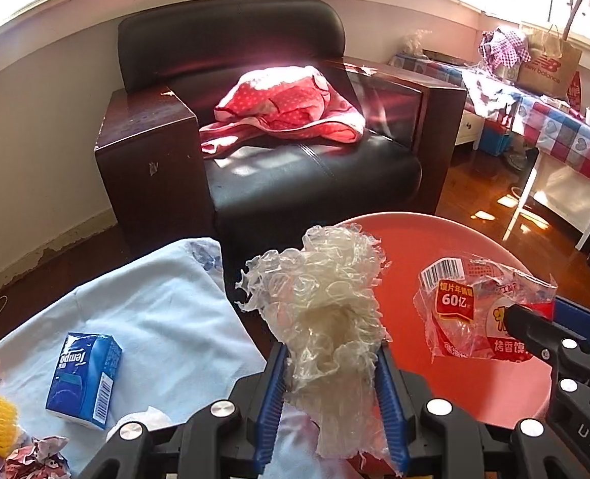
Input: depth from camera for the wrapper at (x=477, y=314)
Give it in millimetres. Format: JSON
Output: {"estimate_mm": 132}
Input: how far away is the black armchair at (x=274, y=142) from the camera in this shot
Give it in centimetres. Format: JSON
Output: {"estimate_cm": 78.6}
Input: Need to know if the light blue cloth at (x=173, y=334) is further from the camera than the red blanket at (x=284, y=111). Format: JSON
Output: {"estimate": false}
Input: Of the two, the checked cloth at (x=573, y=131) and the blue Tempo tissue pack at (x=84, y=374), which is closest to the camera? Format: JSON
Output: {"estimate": "blue Tempo tissue pack"}
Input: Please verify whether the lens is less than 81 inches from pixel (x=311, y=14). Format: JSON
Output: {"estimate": true}
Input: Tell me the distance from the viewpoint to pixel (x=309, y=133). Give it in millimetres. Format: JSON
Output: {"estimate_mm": 791}
